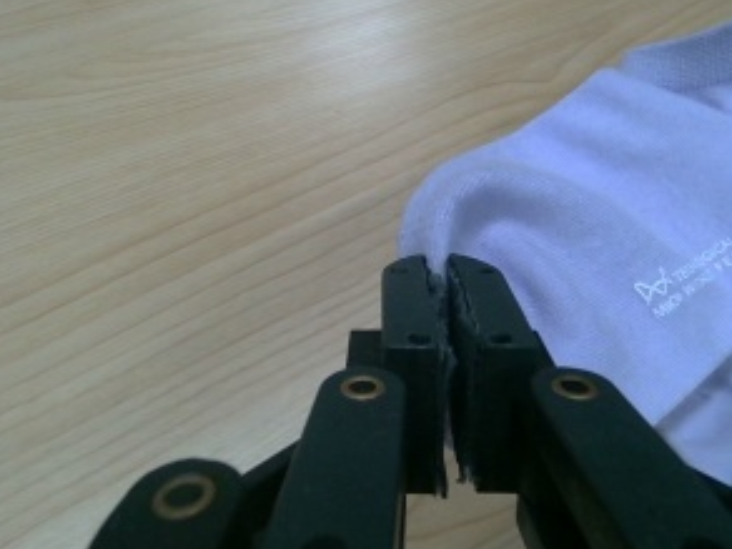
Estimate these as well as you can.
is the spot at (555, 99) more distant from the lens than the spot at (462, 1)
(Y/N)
N

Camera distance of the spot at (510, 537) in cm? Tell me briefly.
The z-distance from the camera to the spot at (510, 537) is 15.4 centimeters.

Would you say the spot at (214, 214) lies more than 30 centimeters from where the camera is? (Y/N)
N

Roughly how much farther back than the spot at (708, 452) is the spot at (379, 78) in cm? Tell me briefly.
The difference in camera distance, the spot at (379, 78) minus the spot at (708, 452), is 8.9 centimeters.

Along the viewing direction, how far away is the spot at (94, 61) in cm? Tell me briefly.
From where the picture was taken, the spot at (94, 61) is about 25.0 centimeters away.

